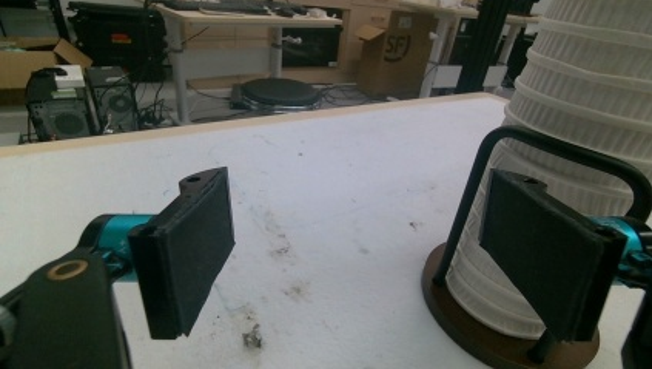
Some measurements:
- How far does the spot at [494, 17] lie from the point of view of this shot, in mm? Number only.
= 1315
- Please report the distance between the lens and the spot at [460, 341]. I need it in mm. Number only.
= 194
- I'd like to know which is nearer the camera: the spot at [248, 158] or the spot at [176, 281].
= spot at [176, 281]
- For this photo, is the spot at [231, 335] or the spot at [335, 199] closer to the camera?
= spot at [231, 335]
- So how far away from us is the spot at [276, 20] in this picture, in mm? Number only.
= 1449
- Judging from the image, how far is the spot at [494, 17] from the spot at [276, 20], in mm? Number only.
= 897
